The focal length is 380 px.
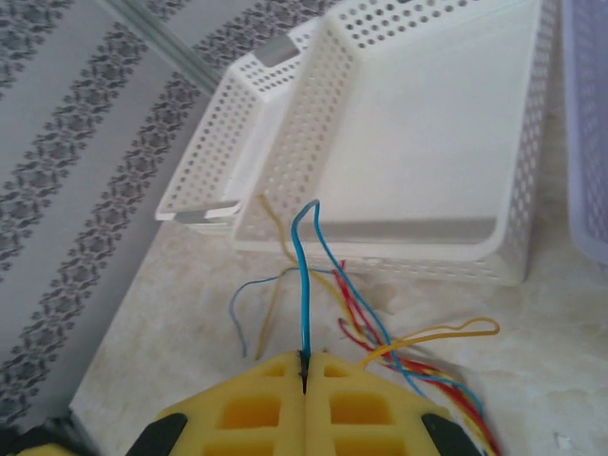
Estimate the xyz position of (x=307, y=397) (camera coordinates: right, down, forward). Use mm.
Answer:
(1, 31, 70)

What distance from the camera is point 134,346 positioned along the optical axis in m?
0.57

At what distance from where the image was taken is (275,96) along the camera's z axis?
634 mm

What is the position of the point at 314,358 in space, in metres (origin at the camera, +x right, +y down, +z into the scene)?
(0.002, 0.029, 0.087)

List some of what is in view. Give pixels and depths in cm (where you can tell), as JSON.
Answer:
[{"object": "white baskets", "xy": [418, 142], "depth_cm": 37.7}, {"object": "blue cable", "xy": [304, 275]}]

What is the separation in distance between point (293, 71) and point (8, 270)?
1.847ft

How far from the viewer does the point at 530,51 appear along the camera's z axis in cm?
23.9

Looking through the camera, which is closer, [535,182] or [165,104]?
[535,182]

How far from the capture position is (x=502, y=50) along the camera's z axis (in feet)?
1.18

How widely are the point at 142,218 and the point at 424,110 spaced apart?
59.0 centimetres

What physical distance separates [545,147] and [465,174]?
6.1 cm

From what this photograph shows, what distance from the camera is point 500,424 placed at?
0.23 meters

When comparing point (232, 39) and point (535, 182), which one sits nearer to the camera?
point (535, 182)

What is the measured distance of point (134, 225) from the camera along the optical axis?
0.74 m

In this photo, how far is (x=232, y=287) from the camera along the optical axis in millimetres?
474

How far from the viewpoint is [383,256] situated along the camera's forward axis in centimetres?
24.4

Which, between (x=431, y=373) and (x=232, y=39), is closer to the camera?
(x=431, y=373)

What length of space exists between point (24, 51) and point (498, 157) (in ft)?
2.40
